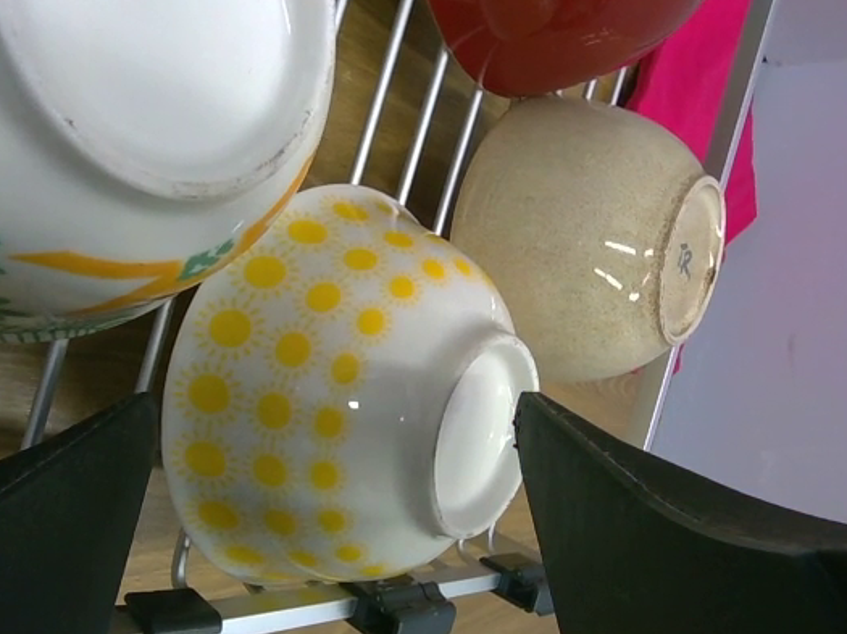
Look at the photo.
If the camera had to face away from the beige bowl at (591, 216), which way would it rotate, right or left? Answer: left
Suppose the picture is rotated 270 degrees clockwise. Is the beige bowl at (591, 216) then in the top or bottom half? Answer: top
